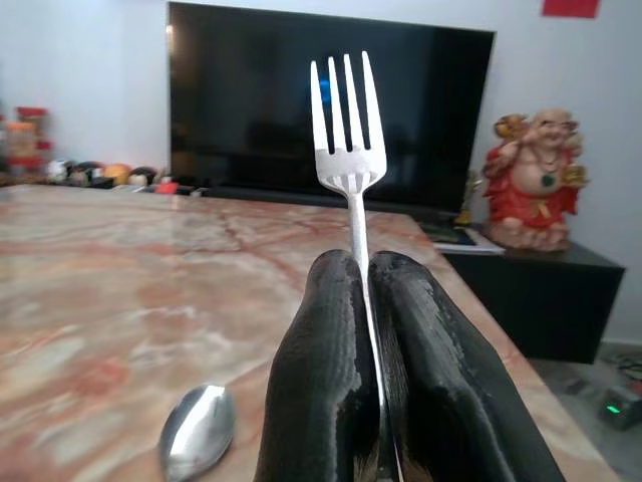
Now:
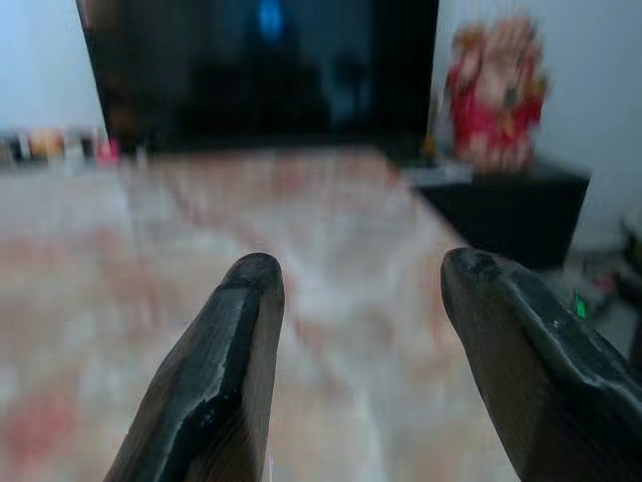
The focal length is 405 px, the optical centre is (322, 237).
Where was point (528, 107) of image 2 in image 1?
[564, 193]
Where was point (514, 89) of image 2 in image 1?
[552, 174]
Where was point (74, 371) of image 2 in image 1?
[126, 345]
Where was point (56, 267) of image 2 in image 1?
[118, 268]
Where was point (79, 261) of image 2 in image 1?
[137, 266]
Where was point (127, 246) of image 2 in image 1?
[179, 260]
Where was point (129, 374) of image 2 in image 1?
[171, 354]
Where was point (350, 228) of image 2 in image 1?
hidden
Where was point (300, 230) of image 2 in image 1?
hidden
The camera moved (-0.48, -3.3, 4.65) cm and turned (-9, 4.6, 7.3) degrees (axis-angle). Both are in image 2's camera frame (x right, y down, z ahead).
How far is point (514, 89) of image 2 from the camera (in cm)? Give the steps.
In image 1: (552, 174)
Lens distortion: small
Without the rotation = (552, 174) rotated by (9, -4.6, -7.3) degrees = (506, 84)
Parallax in x = 506 - 514 = -8 px, too small to triangulate
Estimated depth ≈ 118.5 cm
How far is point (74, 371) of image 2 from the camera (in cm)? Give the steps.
In image 1: (126, 345)
Lens distortion: small
Without the rotation = (126, 345) rotated by (9, -4.6, -7.3) degrees = (104, 308)
Parallax in y = 308 - 371 = -63 px
Pixels from centre = 308 - 237 = 71 px
Depth = (focal length · move down - pixels from centre · move ahead) / parallax = (405 · (-3.3) - 71 · 4.65) / (-63) = (-1336.5 - 330.15) / (-63) = -1666.65 / (-63) = 26.5 cm
